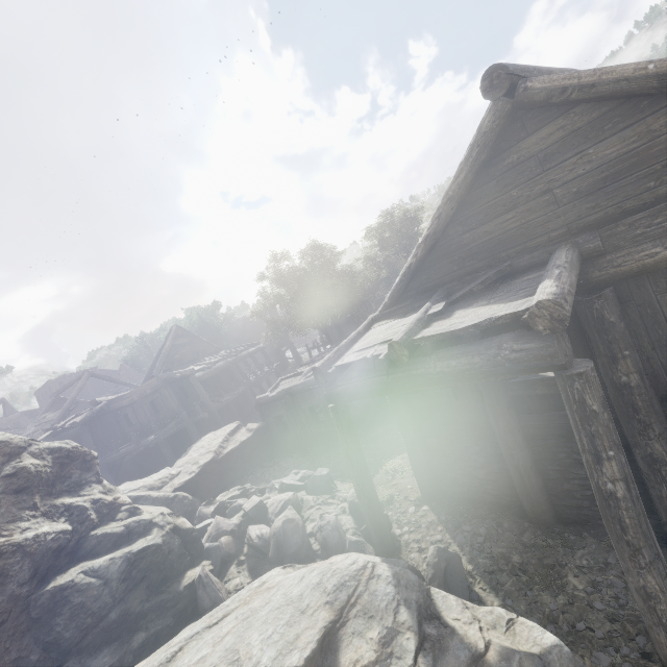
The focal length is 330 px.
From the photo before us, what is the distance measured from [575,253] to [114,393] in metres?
53.6

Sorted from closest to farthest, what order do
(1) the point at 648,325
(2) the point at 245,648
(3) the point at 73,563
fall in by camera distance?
(2) the point at 245,648, (1) the point at 648,325, (3) the point at 73,563

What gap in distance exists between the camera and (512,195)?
564 centimetres

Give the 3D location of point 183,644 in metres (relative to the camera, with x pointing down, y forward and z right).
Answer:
(4.83, 5.18, -2.32)

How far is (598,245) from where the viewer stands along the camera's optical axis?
16.5 ft

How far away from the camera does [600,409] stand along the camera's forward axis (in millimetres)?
3822

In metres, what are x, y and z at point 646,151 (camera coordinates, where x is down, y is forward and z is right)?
(-2.43, 4.46, 4.19)

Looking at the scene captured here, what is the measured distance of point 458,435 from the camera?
772 centimetres

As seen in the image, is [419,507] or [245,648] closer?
[245,648]

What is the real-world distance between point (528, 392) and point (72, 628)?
9120 millimetres

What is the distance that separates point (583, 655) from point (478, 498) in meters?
3.45

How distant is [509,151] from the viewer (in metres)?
5.41

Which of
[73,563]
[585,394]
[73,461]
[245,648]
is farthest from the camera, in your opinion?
[73,461]

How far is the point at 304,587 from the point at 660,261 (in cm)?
694

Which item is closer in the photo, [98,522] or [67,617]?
[67,617]

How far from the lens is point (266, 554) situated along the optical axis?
7867mm

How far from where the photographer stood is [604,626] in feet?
15.3

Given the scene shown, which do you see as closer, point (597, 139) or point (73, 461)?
point (597, 139)

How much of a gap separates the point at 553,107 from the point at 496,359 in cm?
380

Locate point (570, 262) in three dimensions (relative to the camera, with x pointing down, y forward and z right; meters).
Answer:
(-1.01, 4.70, 3.34)

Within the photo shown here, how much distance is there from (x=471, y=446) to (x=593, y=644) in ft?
11.5

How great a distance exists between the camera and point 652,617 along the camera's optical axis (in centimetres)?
390

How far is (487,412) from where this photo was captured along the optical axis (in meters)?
6.79
